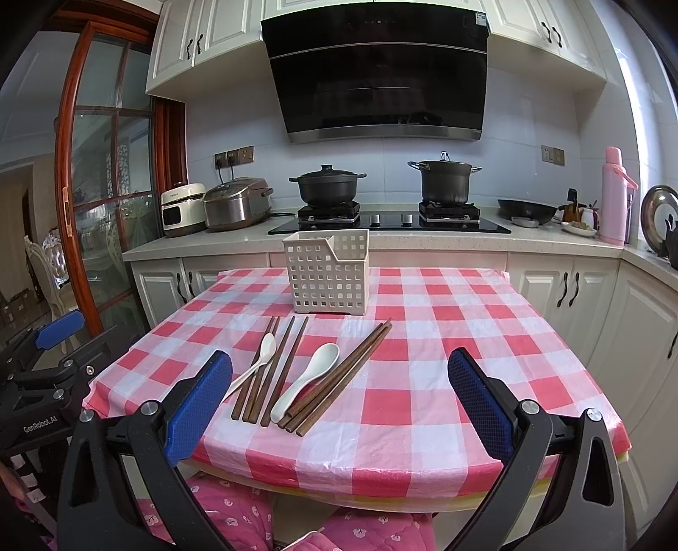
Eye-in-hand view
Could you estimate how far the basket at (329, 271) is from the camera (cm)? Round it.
47 cm
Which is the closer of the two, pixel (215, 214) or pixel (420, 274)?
Pixel (420, 274)
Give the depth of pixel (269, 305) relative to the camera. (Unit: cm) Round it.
56 cm
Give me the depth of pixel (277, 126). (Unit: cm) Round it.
118 cm
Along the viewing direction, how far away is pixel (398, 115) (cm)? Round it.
97 cm
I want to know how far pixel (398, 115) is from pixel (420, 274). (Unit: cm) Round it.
76 cm
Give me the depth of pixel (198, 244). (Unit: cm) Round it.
83 cm
